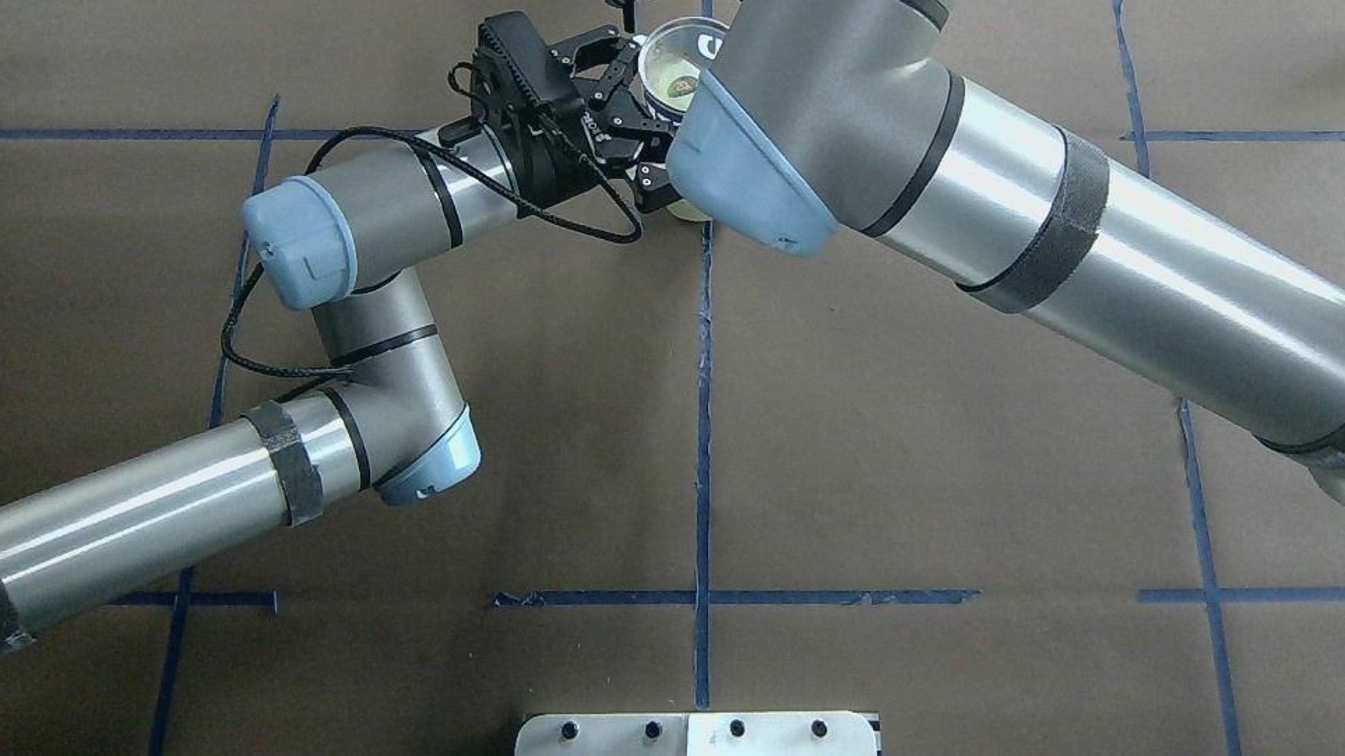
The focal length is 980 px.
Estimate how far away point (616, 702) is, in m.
0.733
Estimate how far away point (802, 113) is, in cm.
35.8
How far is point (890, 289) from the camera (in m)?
0.848
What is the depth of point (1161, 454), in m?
0.796
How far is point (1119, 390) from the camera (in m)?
0.818
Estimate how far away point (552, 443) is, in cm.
79.7
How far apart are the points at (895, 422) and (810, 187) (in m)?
0.480
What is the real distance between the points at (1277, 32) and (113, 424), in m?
1.096
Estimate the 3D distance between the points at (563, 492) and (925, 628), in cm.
30.2
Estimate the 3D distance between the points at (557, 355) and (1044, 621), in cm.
44.1
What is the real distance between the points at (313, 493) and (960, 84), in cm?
48.6
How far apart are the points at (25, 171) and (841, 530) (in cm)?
78.7
